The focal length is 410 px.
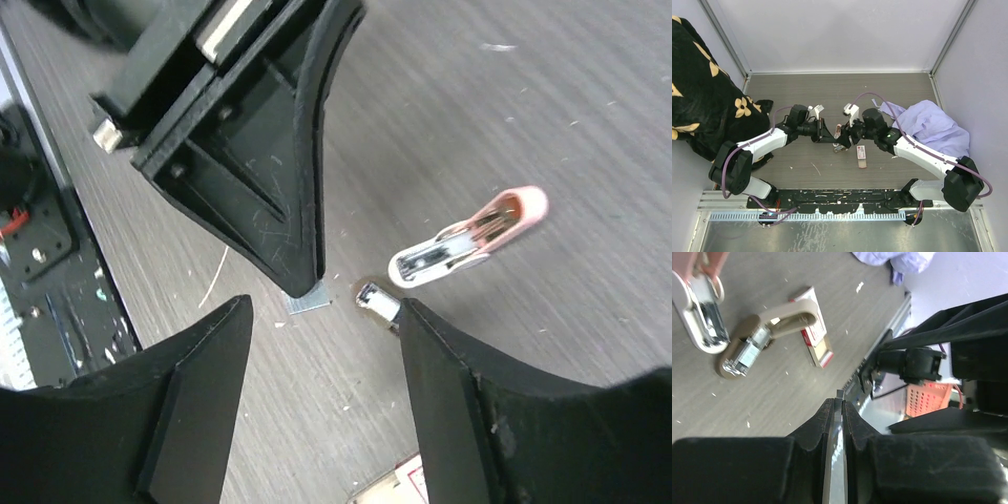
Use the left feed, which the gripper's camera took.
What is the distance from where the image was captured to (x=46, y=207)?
1.291 ft

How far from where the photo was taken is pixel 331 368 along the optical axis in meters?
0.30

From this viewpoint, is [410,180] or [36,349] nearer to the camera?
[410,180]

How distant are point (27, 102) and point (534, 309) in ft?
1.76

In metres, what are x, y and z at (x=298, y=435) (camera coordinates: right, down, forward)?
(-0.023, 0.129, 0.298)

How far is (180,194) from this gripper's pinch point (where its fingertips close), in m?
0.07

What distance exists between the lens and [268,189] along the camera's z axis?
16.2 centimetres

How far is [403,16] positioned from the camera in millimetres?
340

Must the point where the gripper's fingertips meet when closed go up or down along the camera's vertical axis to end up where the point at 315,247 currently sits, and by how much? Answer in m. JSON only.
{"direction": "up", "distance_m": 0.022}

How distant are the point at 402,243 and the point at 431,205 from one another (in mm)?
35

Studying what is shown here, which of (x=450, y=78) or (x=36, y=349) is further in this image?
(x=36, y=349)

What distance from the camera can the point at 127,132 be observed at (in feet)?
0.46

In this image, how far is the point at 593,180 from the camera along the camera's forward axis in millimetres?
278

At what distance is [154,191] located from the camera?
1.233ft

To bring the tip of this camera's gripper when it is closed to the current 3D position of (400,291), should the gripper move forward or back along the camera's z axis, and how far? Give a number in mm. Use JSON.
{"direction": "forward", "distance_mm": 149}

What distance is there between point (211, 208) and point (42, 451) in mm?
129

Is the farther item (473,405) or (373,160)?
(373,160)

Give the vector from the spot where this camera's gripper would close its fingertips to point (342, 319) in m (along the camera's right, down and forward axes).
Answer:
(0.011, 0.029, 0.157)

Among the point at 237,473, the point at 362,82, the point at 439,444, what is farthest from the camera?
the point at 362,82

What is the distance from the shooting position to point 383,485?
0.27 m

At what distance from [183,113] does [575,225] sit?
255 mm

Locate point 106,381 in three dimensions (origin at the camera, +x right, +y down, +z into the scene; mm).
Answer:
(-40, 22, 73)

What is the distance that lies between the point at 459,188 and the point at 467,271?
61 millimetres

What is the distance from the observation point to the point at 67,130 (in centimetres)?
42.1

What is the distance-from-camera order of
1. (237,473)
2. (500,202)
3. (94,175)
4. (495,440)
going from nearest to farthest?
(495,440), (500,202), (237,473), (94,175)

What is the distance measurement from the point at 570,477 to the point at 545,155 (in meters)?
0.29

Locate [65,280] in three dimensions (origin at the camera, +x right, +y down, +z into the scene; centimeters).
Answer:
(-24.6, 2.2, 38.0)
